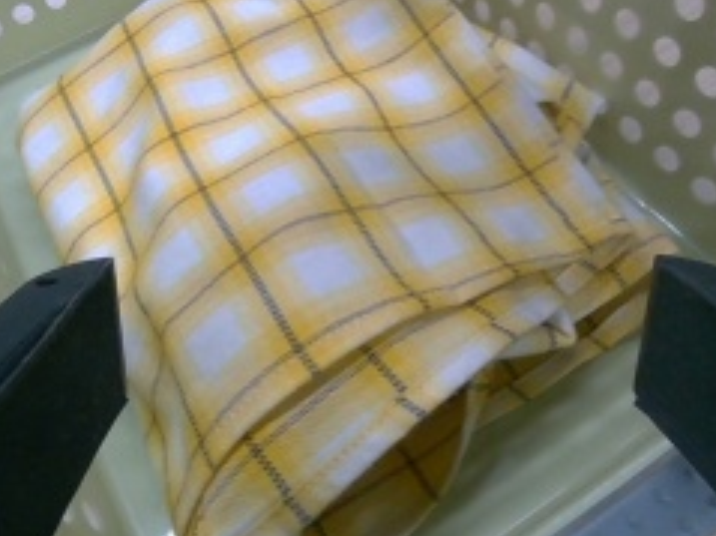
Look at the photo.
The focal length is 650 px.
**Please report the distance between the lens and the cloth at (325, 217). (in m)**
0.157 metres

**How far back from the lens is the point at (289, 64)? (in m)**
0.210 metres

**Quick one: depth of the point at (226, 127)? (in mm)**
189 millimetres

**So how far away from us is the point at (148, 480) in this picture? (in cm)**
18.3 centimetres

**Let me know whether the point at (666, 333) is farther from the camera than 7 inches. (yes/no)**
no

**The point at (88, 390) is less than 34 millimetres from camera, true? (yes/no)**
no

